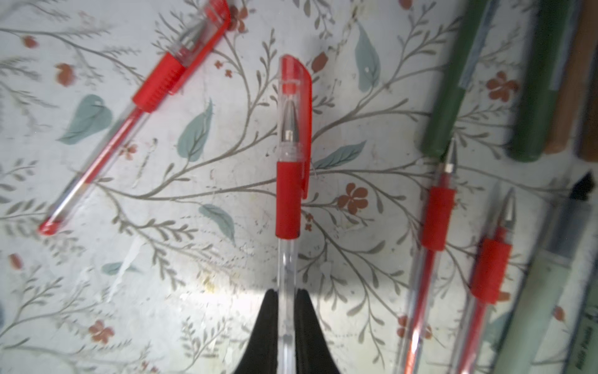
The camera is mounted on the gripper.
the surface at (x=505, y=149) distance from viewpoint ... 10.8 centimetres.
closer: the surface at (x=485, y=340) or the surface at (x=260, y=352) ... The surface at (x=260, y=352).
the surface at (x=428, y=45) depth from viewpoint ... 10.6 centimetres.
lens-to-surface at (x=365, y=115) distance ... 10.9 centimetres.
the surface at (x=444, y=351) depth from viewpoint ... 11.7 centimetres.
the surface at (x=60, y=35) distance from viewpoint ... 11.2 centimetres.
